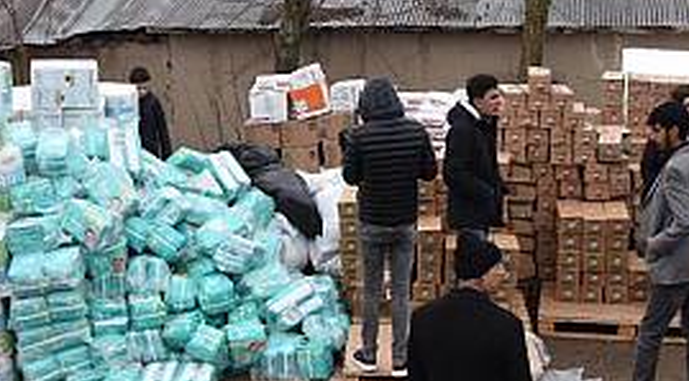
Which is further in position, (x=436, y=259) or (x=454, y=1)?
(x=454, y=1)

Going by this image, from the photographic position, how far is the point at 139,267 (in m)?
8.69

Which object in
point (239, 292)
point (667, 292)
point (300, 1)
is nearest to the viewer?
point (667, 292)

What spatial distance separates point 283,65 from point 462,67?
275 cm

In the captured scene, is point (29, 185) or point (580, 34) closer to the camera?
point (29, 185)

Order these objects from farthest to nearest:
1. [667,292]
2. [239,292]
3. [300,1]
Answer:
1. [300,1]
2. [239,292]
3. [667,292]

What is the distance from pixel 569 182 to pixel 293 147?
185 inches

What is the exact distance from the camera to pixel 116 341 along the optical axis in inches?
330

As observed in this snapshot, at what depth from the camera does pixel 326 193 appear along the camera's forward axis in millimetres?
10447

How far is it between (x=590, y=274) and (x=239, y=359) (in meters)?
2.78

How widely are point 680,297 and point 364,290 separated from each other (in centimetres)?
214

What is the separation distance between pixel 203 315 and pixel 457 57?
10329 millimetres

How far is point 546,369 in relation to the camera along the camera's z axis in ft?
28.7

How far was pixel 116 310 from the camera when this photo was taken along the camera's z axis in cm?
850

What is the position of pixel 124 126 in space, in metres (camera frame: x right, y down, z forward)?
(-1.78, -0.52, 9.90)

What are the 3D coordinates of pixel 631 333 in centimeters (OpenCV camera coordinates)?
(214, 107, 924)

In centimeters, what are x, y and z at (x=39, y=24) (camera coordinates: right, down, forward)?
(-471, -257, 1890)

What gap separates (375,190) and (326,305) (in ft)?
4.73

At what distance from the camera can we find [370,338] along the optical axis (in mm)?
8487

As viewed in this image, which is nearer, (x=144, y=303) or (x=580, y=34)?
(x=144, y=303)

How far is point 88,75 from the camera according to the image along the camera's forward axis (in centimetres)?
980

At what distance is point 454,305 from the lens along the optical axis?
17.3ft

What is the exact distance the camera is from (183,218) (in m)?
9.15
